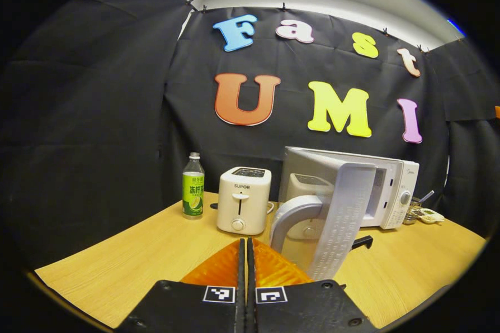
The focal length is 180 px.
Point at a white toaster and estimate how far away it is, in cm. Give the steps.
Location: (244, 182)
Opposite edges: (218, 197), (267, 203)
Size in the image = sqrt((267 - 218)**2 + (203 - 197)**2) = 49 px
Actual size ~ 11.2 cm
Depth = focal length * actual size / size in the image = 180 * 11.2 / 49 = 41.1 cm
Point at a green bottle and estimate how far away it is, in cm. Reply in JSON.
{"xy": [192, 197], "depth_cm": 45.2}
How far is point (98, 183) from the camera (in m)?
0.511
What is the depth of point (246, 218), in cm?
39.2
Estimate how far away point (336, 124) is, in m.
0.741
